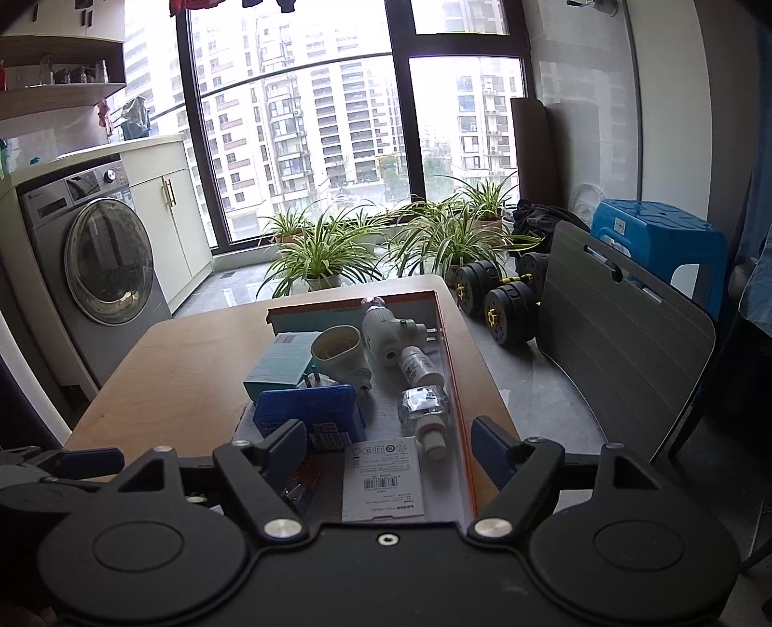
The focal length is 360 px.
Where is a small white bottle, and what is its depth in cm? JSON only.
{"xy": [420, 367], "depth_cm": 34.8}
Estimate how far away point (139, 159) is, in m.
1.190
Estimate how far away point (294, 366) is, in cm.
37.8
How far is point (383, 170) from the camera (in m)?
1.827
